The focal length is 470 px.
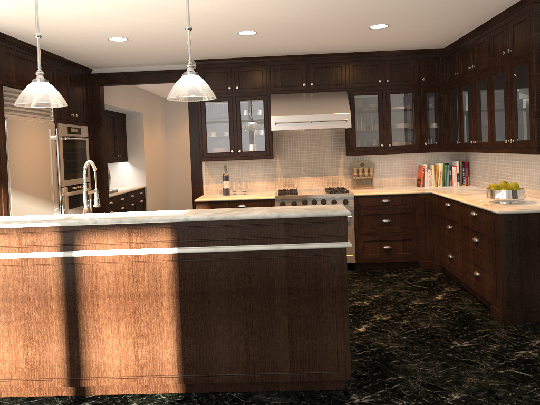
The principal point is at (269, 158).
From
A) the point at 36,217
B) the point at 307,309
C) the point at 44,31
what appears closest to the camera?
the point at 307,309

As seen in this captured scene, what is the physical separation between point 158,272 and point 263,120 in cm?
323

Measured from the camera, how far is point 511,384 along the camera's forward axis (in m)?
2.79

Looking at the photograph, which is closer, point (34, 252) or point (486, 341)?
point (34, 252)

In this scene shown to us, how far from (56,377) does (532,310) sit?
3.48 m

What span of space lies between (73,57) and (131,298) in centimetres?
351

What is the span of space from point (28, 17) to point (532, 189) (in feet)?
15.2

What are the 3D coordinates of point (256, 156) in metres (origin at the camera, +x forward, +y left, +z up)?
(5.73, 0.17, 0.03)

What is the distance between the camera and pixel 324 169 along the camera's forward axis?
600 centimetres

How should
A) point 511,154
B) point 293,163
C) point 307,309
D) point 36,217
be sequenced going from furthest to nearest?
point 293,163, point 511,154, point 36,217, point 307,309

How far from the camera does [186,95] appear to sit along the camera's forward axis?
9.31 feet

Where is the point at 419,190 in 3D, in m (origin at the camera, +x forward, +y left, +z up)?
(5.46, -1.75, -0.37)

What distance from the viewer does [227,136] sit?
574cm

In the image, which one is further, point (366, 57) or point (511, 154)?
point (366, 57)

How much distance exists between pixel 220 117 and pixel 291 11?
218cm

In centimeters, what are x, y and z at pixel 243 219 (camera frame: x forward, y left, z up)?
(271, 15, -35)

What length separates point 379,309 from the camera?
414 centimetres

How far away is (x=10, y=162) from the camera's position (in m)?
4.20

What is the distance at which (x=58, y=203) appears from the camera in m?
5.05

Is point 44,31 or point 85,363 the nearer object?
point 85,363

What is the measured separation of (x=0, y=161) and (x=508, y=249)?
4305 mm

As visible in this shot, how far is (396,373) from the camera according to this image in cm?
297

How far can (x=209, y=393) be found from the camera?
2829 millimetres
